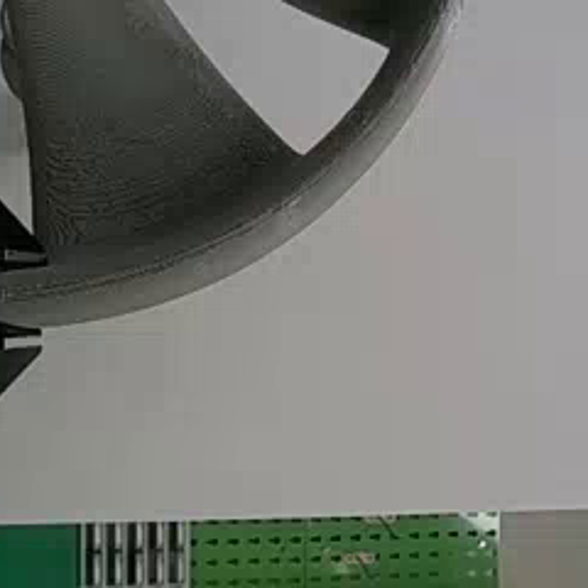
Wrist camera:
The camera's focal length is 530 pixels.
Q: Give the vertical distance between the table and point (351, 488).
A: 0.0 cm
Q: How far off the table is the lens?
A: 37.4 cm
